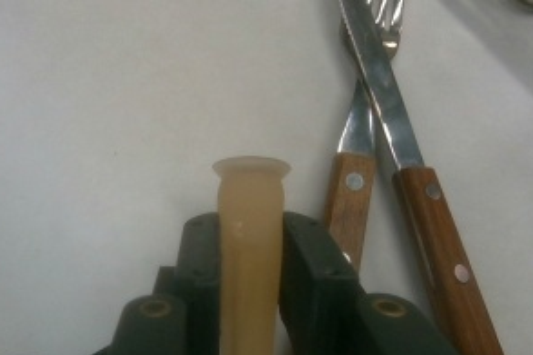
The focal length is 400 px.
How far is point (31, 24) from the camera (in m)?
0.16
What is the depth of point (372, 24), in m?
0.15
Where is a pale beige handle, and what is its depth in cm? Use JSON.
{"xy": [251, 198], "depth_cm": 8.1}
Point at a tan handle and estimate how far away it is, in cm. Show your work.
Location: (463, 317)
Opposite edges: (427, 286), (471, 269)
Size in pixels = √((471 − 427)² + (286 − 269)²) = 47 px
Real size ≈ 1.4 cm
Distance = focal length × real size / size in pixels = 400 × 1.4 / 47 = 11.9 cm
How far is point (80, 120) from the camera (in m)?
0.15
